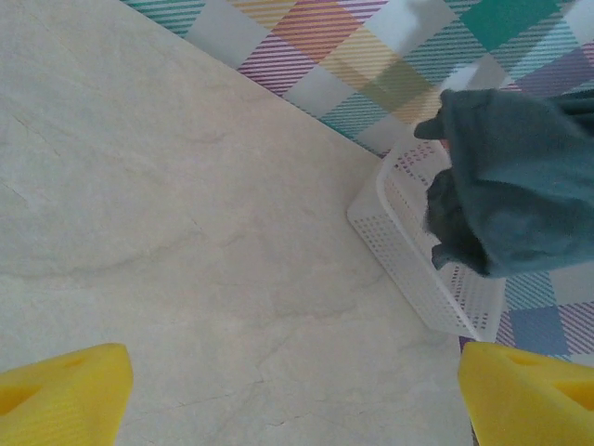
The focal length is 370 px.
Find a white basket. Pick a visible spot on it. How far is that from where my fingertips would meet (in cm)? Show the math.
Where the fingertips would meet: at (294, 362), depth ≈ 9.3 cm
White basket: at (396, 239), depth ≈ 53.6 cm
Forward = object depth − fingertip depth = 53.6 − 9.3 = 44.3 cm
Right of the fingertips ≈ 15.4 cm
Down from the fingertips ≈ -1.3 cm
Total distance = √(forward² + right² + down²) = √(44.3² + 15.4² + (-1.3)²) = 46.9 cm
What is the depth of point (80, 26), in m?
0.401
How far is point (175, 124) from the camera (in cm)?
44.5
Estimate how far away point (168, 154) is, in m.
0.426
